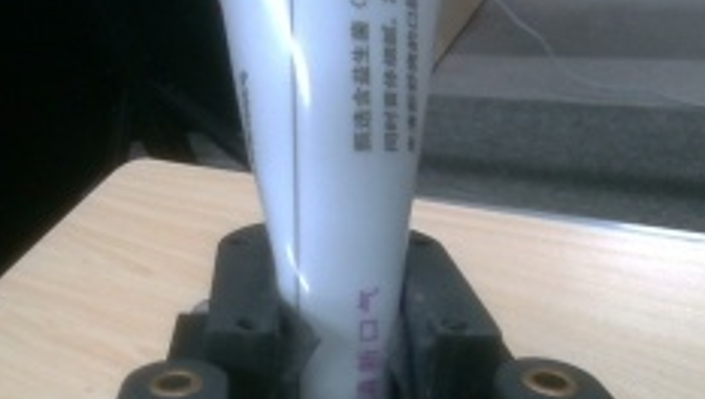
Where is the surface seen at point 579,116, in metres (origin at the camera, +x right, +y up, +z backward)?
(0.497, 0.183, -1.557)

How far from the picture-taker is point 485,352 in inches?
2.97

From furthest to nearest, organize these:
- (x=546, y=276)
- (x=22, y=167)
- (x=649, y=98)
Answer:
(x=649, y=98)
(x=22, y=167)
(x=546, y=276)

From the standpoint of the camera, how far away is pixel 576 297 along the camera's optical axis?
35.4 centimetres

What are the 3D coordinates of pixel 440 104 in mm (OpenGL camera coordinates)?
(212, 237, -1709)

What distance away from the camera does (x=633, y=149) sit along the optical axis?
4.730 feet

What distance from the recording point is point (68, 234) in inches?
19.27

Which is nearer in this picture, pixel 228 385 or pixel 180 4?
pixel 228 385

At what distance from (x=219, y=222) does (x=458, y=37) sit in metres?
1.600

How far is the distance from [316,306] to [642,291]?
0.309m

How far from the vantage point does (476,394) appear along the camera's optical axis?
0.076 metres

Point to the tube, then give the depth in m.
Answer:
(334,143), 0.077 m

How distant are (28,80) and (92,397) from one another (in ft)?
2.876

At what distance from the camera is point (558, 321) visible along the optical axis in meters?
0.343

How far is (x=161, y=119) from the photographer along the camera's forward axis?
1422 millimetres

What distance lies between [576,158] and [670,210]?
222mm

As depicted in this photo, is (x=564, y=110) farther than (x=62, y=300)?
Yes

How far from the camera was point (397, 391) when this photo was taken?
85 mm
